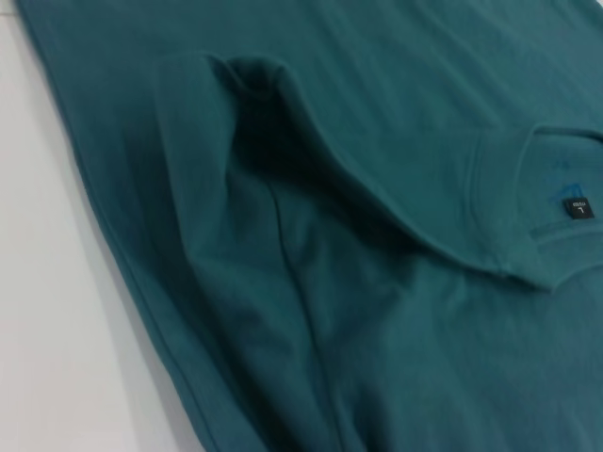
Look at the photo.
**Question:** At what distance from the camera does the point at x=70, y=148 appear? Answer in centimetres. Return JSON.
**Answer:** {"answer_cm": 25}

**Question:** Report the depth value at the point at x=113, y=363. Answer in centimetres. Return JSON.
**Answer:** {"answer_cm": 20}

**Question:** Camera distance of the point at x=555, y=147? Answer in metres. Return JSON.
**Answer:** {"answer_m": 0.34}

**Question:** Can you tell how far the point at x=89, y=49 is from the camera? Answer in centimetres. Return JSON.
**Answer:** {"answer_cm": 28}

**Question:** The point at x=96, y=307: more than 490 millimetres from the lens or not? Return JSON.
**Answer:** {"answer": false}

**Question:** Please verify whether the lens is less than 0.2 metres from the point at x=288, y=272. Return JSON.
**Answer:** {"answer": false}

